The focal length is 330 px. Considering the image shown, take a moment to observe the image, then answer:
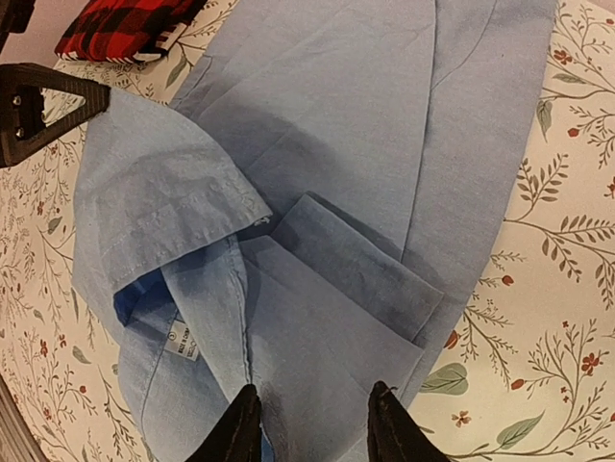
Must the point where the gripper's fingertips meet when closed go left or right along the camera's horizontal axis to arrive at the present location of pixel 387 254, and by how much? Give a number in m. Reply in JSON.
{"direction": "right", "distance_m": 0.040}

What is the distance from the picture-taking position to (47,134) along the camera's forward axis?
157 millimetres

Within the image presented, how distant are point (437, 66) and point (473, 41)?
1.48 inches

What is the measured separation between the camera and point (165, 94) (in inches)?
10.54

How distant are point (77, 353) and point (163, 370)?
206mm

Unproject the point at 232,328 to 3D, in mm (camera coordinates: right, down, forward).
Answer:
(-29, 37, 115)

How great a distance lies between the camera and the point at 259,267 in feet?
0.482

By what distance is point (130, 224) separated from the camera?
0.447ft

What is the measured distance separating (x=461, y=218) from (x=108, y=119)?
225 mm

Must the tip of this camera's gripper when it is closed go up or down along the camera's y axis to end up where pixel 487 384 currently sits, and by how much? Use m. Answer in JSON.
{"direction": "down", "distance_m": 0.035}

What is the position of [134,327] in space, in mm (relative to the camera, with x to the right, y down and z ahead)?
(-79, 44, 128)

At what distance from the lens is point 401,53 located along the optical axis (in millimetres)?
188

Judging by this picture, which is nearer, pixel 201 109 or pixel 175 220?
pixel 175 220

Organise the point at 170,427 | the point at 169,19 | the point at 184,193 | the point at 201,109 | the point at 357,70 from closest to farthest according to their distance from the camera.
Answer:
the point at 170,427 → the point at 184,193 → the point at 357,70 → the point at 201,109 → the point at 169,19

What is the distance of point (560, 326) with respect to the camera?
14.5 cm

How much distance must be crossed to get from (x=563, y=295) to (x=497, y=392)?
0.068 metres

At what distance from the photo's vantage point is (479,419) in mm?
148

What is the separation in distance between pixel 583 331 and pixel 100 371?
14.20 inches

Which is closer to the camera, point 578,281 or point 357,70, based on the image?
point 578,281

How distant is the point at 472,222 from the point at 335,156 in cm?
8.6

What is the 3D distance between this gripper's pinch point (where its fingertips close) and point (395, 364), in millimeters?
67

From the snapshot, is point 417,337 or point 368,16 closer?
point 417,337

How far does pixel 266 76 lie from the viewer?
0.720 feet

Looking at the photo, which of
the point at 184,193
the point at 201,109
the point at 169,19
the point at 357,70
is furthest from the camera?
the point at 169,19

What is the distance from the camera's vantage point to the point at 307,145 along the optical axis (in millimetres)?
195

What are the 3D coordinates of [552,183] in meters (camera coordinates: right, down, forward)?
(0.150, -0.028, 0.163)

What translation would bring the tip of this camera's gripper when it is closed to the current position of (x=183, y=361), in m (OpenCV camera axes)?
(-0.053, 0.002, 0.027)
